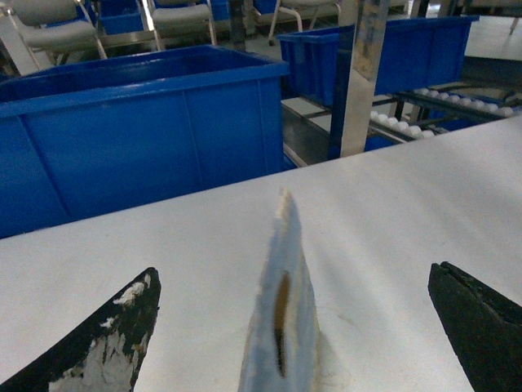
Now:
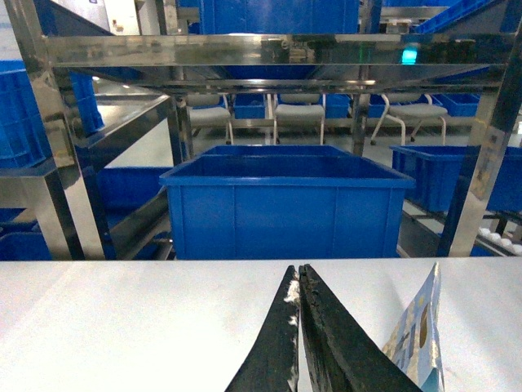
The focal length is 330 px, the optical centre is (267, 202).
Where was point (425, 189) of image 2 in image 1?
[318, 80]
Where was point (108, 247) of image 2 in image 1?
out of view
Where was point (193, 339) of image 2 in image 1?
out of view
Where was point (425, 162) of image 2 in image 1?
[313, 48]
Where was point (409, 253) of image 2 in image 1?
[305, 159]
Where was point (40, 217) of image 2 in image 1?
out of view
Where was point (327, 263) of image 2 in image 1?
[186, 199]
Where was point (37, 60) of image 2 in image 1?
out of view
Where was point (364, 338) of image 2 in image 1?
on the gripper
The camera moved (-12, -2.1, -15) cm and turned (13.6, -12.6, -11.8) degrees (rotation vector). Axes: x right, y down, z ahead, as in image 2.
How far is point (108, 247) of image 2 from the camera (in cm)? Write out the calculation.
Same point in image 1: out of view, so can't triangulate
Depth: about 59.3 cm
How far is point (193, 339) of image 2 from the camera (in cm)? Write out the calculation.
Same point in image 1: out of view, so can't triangulate
Depth: about 42.9 cm
